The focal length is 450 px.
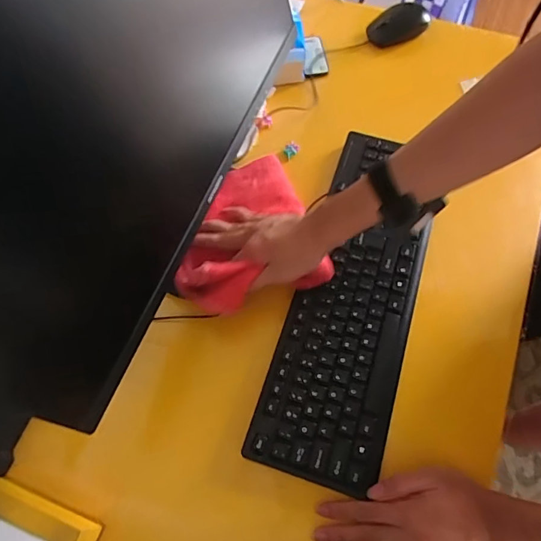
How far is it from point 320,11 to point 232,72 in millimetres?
497

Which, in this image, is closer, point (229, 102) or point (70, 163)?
point (70, 163)

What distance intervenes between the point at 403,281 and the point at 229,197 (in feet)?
0.77

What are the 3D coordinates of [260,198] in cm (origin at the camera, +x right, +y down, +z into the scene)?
(-1.2, -8.9, 55.8)

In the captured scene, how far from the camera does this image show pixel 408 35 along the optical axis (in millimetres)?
722

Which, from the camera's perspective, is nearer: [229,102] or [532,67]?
[532,67]

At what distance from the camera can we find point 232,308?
485 millimetres

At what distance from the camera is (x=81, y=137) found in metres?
0.78

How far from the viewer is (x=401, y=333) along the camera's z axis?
0.50 metres

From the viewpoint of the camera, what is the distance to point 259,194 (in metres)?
0.56

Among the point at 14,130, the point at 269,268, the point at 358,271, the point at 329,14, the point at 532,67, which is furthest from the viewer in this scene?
the point at 329,14

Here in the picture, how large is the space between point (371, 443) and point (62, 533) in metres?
0.29

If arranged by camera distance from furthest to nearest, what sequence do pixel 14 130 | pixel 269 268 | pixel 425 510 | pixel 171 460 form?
1. pixel 14 130
2. pixel 171 460
3. pixel 269 268
4. pixel 425 510

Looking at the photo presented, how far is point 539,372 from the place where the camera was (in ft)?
4.02

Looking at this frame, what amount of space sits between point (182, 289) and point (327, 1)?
22.96 inches

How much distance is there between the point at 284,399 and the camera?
46.6 centimetres

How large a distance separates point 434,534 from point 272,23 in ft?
3.85

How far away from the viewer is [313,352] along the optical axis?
1.601 feet

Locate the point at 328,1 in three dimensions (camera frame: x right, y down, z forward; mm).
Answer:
(98, -458, 771)

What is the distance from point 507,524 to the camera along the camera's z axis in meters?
0.37

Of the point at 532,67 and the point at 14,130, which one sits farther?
the point at 14,130

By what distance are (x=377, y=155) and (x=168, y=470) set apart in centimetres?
50.8

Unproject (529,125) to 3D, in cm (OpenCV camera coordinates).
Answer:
(21.5, -12.0, 37.4)
